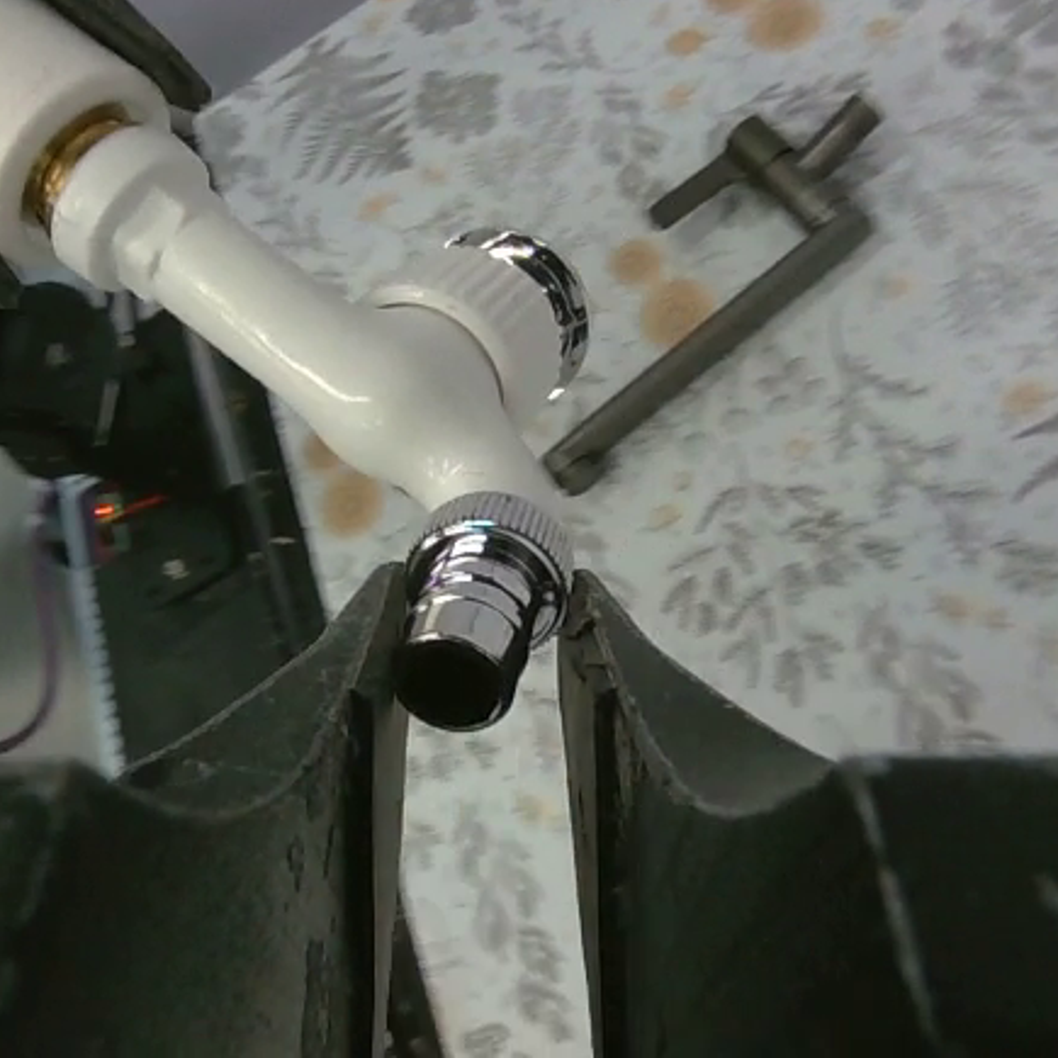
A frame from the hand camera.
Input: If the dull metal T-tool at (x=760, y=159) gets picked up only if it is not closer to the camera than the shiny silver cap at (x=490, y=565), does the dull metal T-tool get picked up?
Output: Yes
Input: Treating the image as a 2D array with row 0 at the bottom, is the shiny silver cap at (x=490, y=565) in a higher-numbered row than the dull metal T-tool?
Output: No
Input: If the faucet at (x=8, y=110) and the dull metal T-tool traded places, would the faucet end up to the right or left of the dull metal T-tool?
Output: Right
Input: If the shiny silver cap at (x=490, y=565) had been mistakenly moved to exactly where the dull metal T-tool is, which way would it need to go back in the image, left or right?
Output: Left
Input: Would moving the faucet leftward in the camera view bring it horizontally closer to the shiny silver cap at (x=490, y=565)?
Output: No
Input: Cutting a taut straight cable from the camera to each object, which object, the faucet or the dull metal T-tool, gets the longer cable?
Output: The dull metal T-tool
